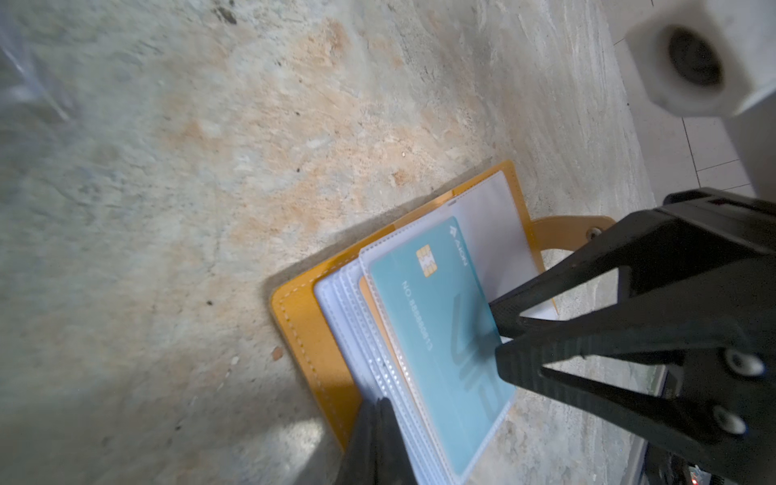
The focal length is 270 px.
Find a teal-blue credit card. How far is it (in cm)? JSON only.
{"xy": [440, 322], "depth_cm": 11.1}
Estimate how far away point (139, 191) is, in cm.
7.4
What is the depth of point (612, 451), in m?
0.220
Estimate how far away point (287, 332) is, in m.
0.086
